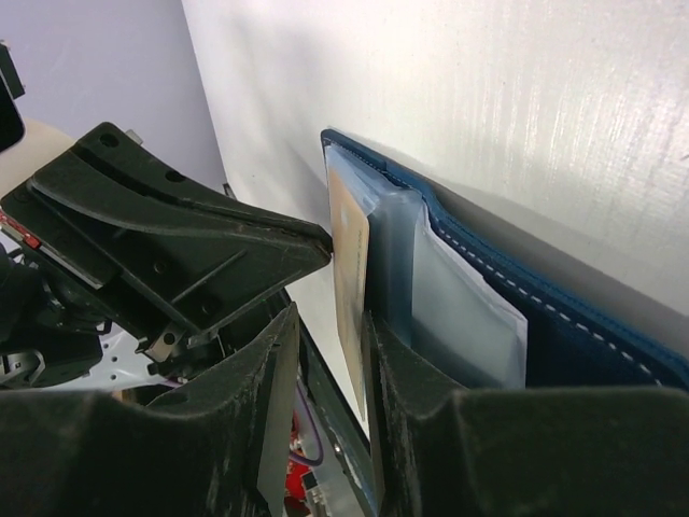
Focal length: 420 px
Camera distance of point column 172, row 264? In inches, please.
About 7.6 inches.
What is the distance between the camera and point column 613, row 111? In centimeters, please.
About 6.4 centimeters.
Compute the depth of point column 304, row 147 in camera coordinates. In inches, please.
About 8.7 inches.
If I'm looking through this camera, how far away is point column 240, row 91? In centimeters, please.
About 33.9 centimeters.
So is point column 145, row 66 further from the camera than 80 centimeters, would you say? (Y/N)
N.
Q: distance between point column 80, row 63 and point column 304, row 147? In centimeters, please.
About 49.8 centimeters.
